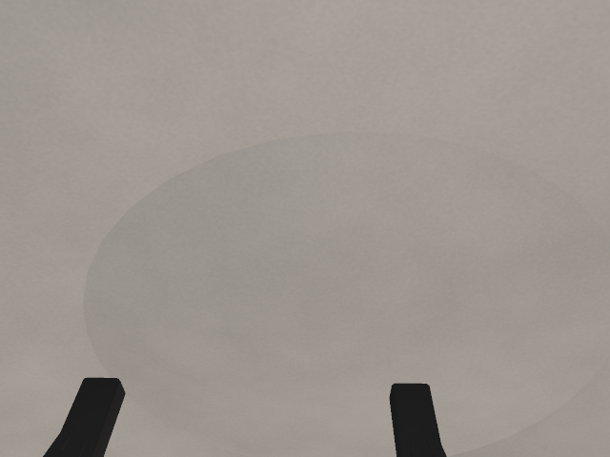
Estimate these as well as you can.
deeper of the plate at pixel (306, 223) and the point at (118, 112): plate at pixel (306, 223)
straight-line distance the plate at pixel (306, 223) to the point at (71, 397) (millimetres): 101
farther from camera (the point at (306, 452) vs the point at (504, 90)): point at (306, 452)
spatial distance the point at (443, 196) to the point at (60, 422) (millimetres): 139
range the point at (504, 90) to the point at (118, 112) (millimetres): 66
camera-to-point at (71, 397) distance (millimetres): 150
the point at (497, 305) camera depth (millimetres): 122
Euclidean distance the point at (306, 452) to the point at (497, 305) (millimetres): 98
